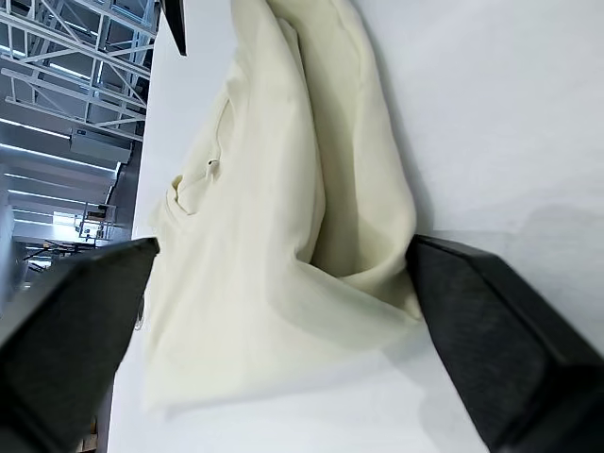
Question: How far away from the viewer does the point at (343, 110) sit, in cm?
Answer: Looks like 10.7 cm.

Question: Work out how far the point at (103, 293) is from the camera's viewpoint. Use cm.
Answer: The camera is 7.0 cm from the point at (103, 293).

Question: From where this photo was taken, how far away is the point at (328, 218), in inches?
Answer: 4.0 in from the camera.

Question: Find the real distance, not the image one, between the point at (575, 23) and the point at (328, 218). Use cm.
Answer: It comes to 8.4 cm.

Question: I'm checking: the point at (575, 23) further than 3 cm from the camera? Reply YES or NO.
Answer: YES

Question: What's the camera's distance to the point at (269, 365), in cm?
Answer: I'd say 12.6 cm.

